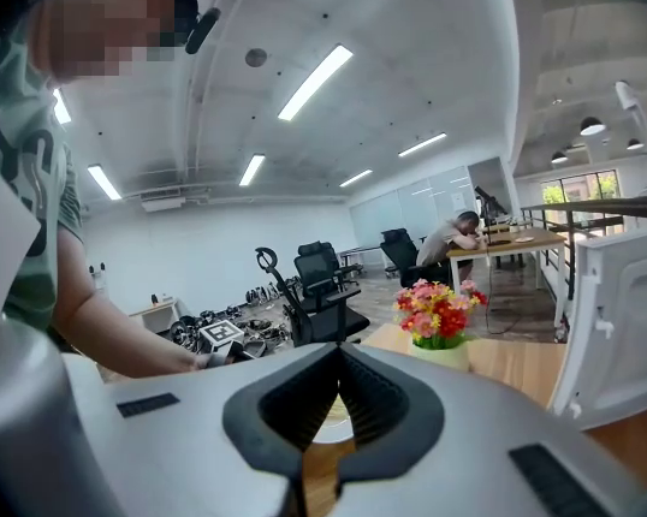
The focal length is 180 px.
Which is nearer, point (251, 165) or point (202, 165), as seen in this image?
point (251, 165)

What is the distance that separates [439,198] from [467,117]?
2.276 metres

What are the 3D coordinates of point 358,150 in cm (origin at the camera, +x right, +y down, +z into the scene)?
(100.4, -320.0, 486.6)

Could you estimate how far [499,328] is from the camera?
113.5 centimetres

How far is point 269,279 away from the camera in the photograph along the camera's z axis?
5312 millimetres

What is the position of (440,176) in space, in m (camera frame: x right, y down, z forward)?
(3.135, -2.257, 4.098)

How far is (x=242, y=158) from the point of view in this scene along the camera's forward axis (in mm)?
3987

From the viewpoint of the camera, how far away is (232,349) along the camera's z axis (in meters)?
0.284

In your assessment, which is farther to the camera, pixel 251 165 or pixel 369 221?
pixel 369 221

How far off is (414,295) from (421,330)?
76 millimetres

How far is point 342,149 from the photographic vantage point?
470.3 centimetres

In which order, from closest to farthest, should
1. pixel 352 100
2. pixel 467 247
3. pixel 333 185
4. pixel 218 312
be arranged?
1. pixel 467 247
2. pixel 352 100
3. pixel 218 312
4. pixel 333 185

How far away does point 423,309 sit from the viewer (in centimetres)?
26.8

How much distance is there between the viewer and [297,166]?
5.168 meters

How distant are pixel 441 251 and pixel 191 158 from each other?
4846 mm

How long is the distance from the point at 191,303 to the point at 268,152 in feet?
14.246

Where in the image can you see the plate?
(330, 426)

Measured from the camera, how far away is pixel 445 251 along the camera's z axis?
1548mm
